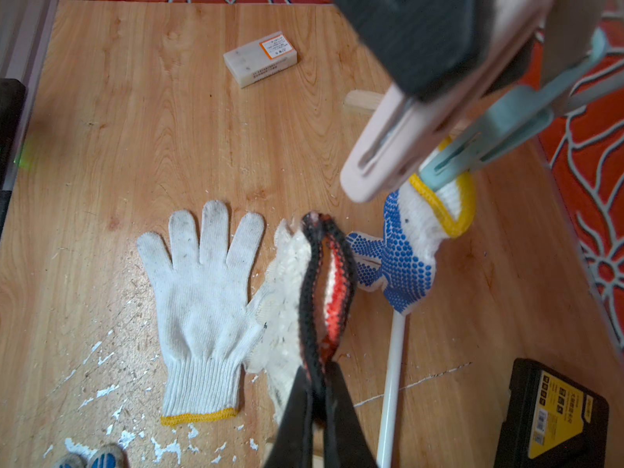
From the wrist camera view, is the pink clip seen at (387, 149) on the gripper's left side? True or false?
false
How far ahead, along the approach direction, is the clipped dotted glove seen at (401, 256) from the gripper fingers? Report lengths in mm. Roughly is fine. Answer in a sentence.
Along the tool axis, the clipped dotted glove seen at (401, 256) sits beyond the tool tip by 72 mm.
Across and up/down, how far is the teal clip seen at (506, 121) from where the TCP is pointing? Report lengths in mm. Roughly is fine. Answer in a sentence.
Lining the jaws up with the teal clip seen at (506, 121) requires a translation of 74 mm to the right and 77 mm up.
gripper to the clipped dotted glove seen at (401, 256): go left or go right? Answer in a sentence.
From the hand's current position, the clipped dotted glove seen at (401, 256) is to the right.
By how much should the gripper move forward to bring its tips level with the teal clip seen at (506, 121)? Report lengths in mm. Roughly is fine. Answer in a sentence.
Moving straight along its axis, the tool tip reaches the level of the teal clip seen at (506, 121) after 49 mm.
